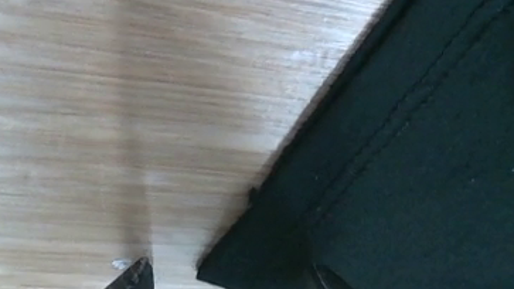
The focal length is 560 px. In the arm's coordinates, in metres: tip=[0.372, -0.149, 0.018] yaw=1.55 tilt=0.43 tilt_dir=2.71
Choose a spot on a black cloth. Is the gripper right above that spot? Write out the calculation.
Black cloth: pixel (489, 170)
Where the gripper would land: (227, 257)
Offset right in the picture ≈ 0.074 m
Offset up in the picture ≈ 0.022 m
Picture right, in the arm's axes = (cos(yaw), sin(yaw)) = (cos(1.55), sin(1.55)) = (0.021, 1.000)
Picture up, in the arm's axes = (-sin(yaw), cos(yaw)) = (-1.000, 0.021)
Move = offset right · picture right + offset up · picture up = 0.074 · (0.021, 1.000) + 0.022 · (-1.000, 0.021) = (-0.020, 0.074) m
Target = tip + move = (0.372, -0.149) + (-0.020, 0.074) = (0.352, -0.075) m
Distance to move = √((-0.020)² + 0.074²) = 0.077 m
Lined up (within 0.02 m)? 0.077 ≥ 0.02, so no
